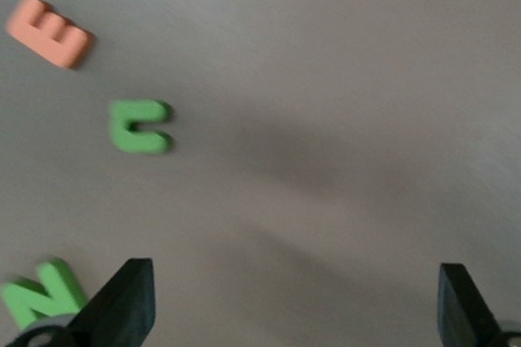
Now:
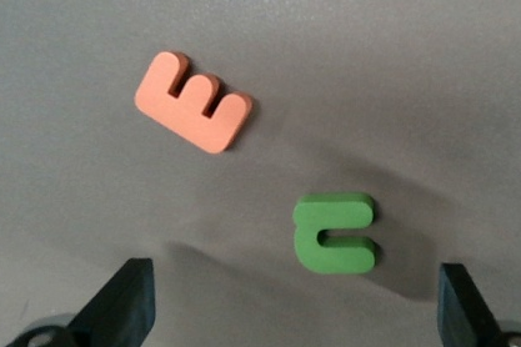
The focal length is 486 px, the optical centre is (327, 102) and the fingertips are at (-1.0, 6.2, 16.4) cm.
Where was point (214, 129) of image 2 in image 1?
[61, 50]
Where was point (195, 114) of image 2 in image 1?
[47, 39]
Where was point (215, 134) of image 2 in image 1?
[61, 53]
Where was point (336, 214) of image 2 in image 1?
[139, 109]
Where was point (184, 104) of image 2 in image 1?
[40, 31]
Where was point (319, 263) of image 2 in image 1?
[125, 143]
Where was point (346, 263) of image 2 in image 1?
[145, 146]
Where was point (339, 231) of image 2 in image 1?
[140, 122]
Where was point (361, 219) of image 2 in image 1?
[156, 114]
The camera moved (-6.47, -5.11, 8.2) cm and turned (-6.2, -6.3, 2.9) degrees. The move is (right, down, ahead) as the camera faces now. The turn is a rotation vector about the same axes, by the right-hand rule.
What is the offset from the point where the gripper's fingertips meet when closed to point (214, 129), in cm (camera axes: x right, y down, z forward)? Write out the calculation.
Same point in image 1: (61, 50)
Lens distortion: small
Corrected for the turn = (61, 50) rotated by (6.2, 6.3, -2.9) degrees = (120, 12)
Parallax in y = 12 - 129 = -117 px
Pixels from centre = 12 - 102 = -90 px
Depth = (focal length × move down - pixels from centre × move ahead) / parallax = (486 × (-5.11) - (-90) × 8.2) / (-117) = (-2483.46 - (-738)) / (-117) = -1745.46 / (-117) = 14.9 cm
Right of the camera = (x - centre x) × depth / focal length = (214 - 327) × 14.9 / 486 = -3.5 cm
Down from the camera = (y - centre y) × depth / focal length = (129 - 102) × 14.9 / 486 = 0.8 cm
Offset = (right, down, depth) - fingertips = (-3.5, 0.8, 14.9) - (-1.0, 6.2, 16.4) = (-2.5, -5.4, -1.5) cm
Would the fingertips close on that exact spot? no
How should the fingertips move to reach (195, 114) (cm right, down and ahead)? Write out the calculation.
Same point in image 1: (47, 39)
Lens distortion: small
Corrected for the turn = (47, 39) rotated by (6.2, 6.3, -2.9) degrees = (106, 2)
Parallax in y = 2 - 114 = -112 px
Pixels from centre = 2 - 102 = -100 px
Depth = (focal length × move down - pixels from centre × move ahead) / parallax = (486 × (-5.11) - (-100) × 8.2) / (-112) = (-2483.46 - (-820)) / (-112) = -1663.46 / (-112) = 14.9 cm
Right of the camera = (x - centre x) × depth / focal length = (195 - 327) × 14.9 / 486 = -4.0 cm
Down from the camera = (y - centre y) × depth / focal length = (114 - 102) × 14.9 / 486 = 0.4 cm
Offset = (right, down, depth) - fingertips = (-4.0, 0.4, 14.9) - (-1.0, 6.2, 16.4) = (-3.0, -5.8, -1.5) cm
Would the fingertips close on that exact spot? no
